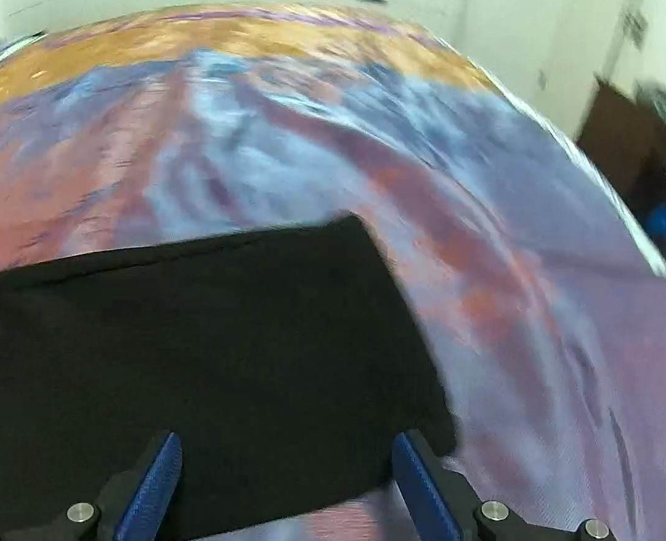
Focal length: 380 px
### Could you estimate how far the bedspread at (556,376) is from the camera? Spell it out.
Sixteen centimetres

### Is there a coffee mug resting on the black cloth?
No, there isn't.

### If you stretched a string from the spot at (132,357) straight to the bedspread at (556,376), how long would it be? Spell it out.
Nineteen centimetres

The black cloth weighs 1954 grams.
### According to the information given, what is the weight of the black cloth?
The black cloth weighs 1954 grams.

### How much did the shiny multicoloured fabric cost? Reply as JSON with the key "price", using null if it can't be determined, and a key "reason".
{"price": null, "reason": "The photo does not show what the fabric cost."}

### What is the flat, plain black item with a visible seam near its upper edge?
It is a piece of black fabric, possibly a folded garment or cloth.

